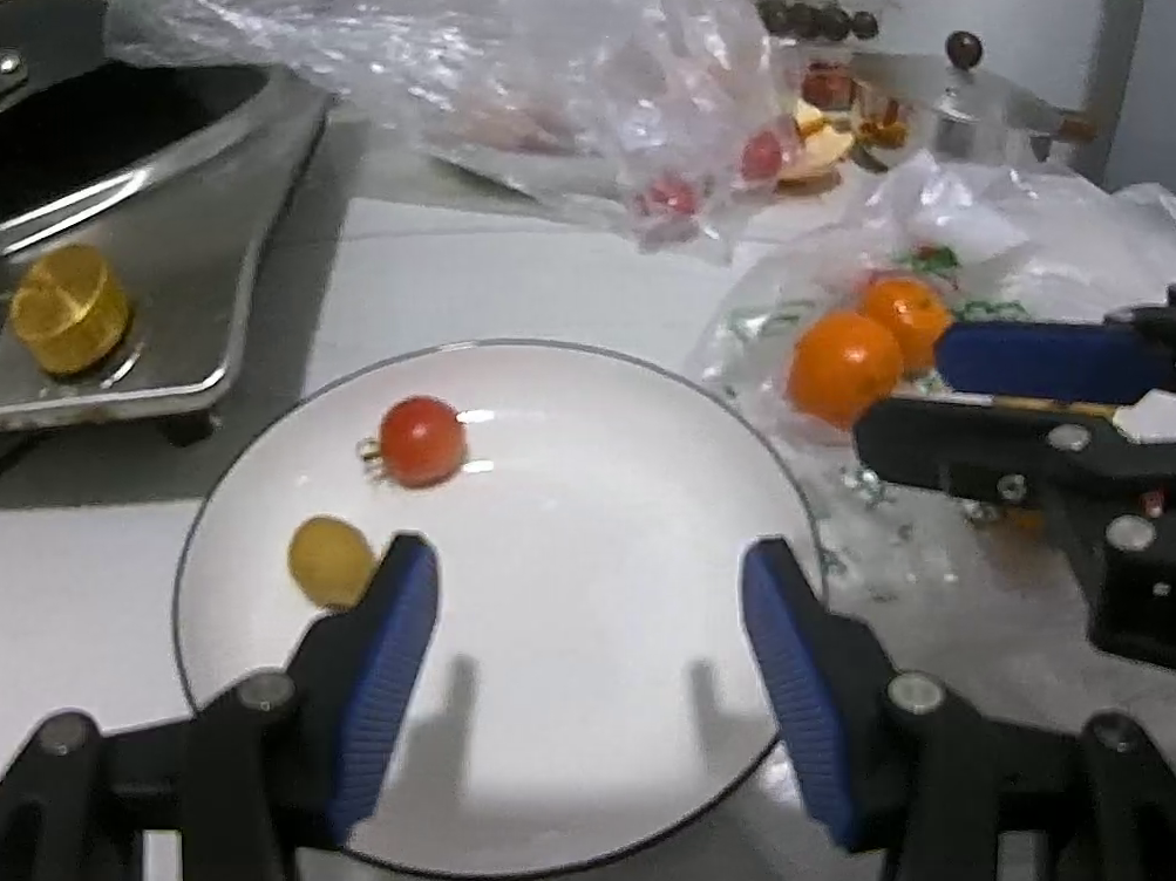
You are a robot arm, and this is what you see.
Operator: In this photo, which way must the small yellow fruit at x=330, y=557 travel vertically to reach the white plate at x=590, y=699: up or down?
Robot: Down.
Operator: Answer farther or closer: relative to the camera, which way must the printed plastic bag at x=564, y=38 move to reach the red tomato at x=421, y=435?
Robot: Closer.
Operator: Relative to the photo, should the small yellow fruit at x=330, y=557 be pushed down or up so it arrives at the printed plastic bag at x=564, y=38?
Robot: Up.
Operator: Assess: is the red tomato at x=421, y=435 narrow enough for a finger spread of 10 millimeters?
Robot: No.
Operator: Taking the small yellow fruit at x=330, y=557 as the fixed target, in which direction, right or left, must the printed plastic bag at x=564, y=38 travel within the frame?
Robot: Left.
